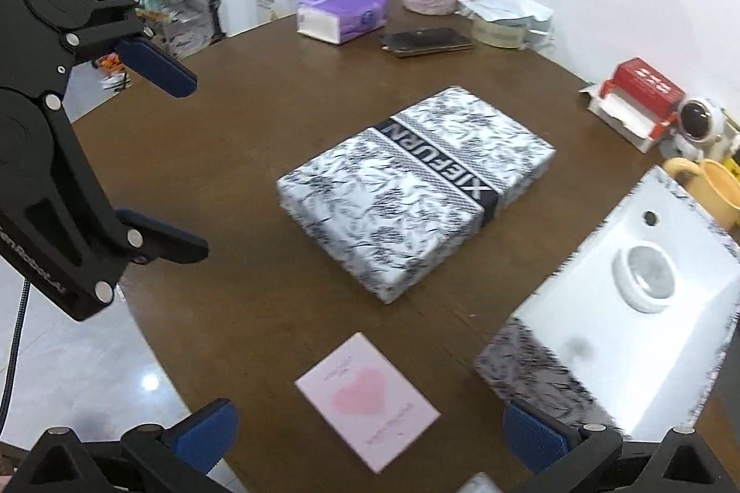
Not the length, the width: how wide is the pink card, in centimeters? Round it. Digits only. 7
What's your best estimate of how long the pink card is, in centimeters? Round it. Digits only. 9
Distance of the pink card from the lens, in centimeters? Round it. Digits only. 31
